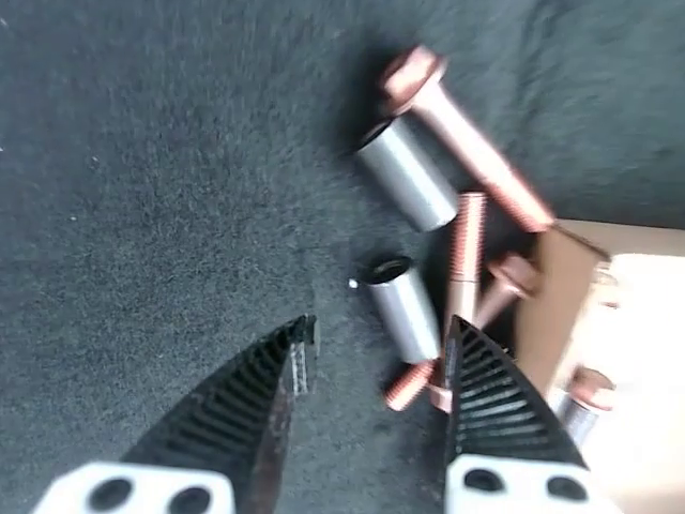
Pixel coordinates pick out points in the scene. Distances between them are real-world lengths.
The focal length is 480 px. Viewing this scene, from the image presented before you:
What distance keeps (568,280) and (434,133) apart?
63mm

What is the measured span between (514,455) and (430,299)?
0.340 ft

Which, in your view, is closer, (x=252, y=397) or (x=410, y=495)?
(x=252, y=397)

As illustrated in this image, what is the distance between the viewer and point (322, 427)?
0.664 feet

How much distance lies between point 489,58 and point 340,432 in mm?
154

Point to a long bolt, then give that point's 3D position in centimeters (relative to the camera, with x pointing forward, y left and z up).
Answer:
(471,145), at (15.2, -4.2, 3.3)

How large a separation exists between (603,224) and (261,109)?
0.13 m

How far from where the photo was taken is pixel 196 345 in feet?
0.59

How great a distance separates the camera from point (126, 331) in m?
0.17

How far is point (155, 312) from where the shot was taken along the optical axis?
0.566ft

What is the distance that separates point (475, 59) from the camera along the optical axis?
161 mm

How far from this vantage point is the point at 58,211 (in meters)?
0.15

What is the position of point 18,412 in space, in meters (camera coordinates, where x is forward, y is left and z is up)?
(0.177, 0.116, -0.059)

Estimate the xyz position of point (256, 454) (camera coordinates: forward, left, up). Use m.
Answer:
(0.085, 0.014, -0.036)

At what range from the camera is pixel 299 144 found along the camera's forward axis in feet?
0.53

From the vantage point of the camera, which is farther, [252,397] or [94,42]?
[94,42]

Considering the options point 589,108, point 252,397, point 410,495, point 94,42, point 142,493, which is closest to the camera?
point 142,493

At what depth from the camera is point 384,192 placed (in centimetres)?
17.0
